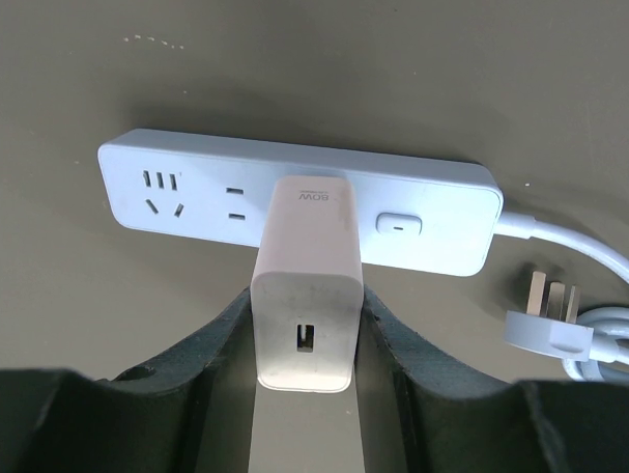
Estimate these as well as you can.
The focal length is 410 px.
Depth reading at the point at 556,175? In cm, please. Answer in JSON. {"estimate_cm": 17.1}
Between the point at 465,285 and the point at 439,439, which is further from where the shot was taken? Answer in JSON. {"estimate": "point at 465,285"}
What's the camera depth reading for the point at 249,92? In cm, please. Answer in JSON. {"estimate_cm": 17.9}
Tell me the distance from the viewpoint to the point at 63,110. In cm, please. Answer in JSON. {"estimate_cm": 20.3}
